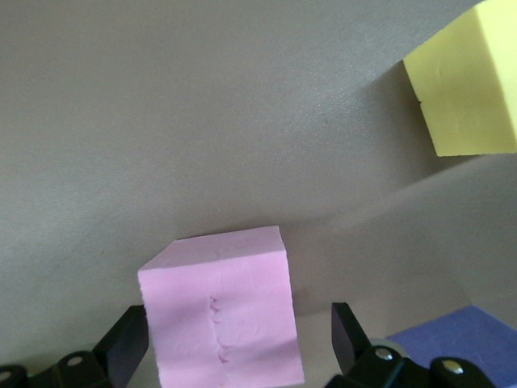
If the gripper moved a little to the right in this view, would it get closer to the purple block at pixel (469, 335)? yes
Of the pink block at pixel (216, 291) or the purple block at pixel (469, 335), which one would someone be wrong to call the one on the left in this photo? the purple block
